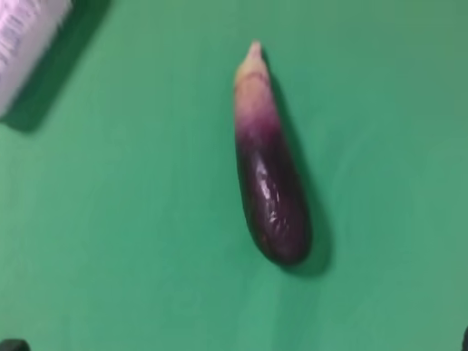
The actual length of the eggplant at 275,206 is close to 15 centimetres.
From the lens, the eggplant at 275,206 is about 35 centimetres away.
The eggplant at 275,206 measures 4 centimetres across.
